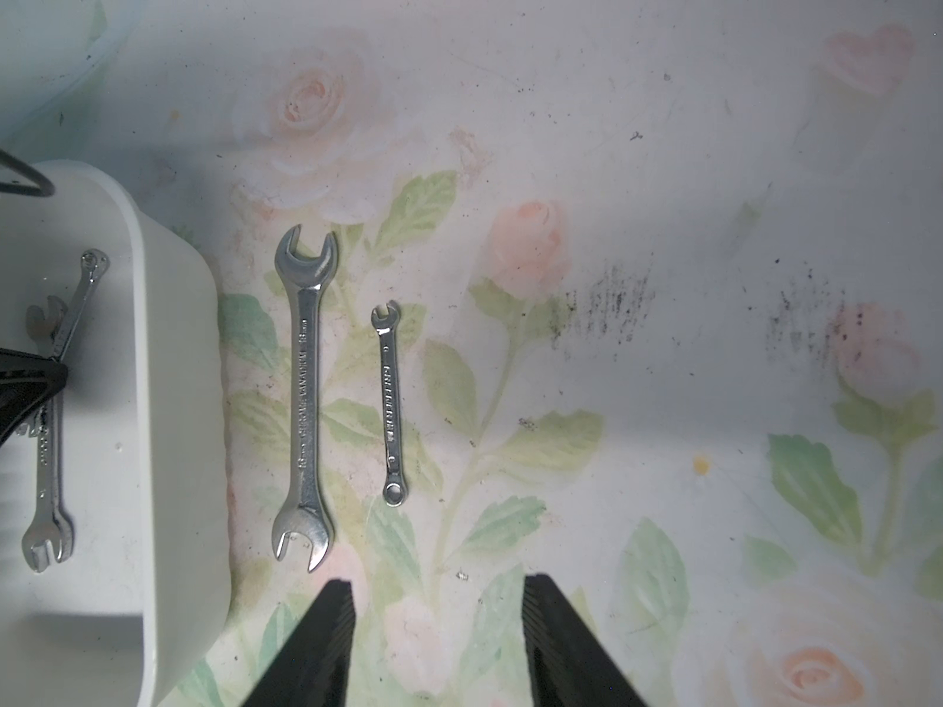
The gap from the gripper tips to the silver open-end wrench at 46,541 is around 27 cm.
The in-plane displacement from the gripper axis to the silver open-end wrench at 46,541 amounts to 23 cm left and 11 cm down.
